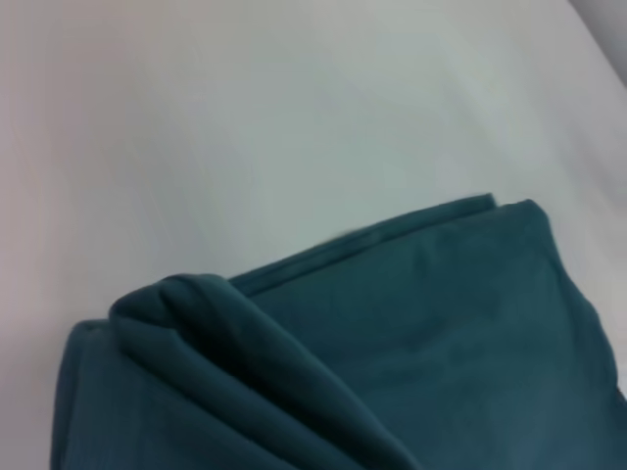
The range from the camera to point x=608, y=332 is 56.6 centimetres.
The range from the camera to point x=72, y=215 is 32.8 centimetres.
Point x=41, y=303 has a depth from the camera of 30.0 centimetres.
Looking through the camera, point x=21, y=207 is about 31.5 centimetres away.
